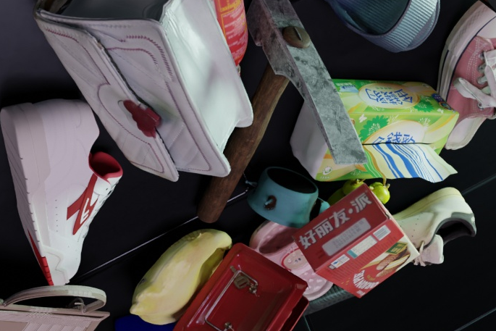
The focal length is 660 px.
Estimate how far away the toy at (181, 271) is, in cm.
88.1
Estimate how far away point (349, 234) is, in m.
0.861
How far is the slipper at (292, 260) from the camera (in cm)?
97.7
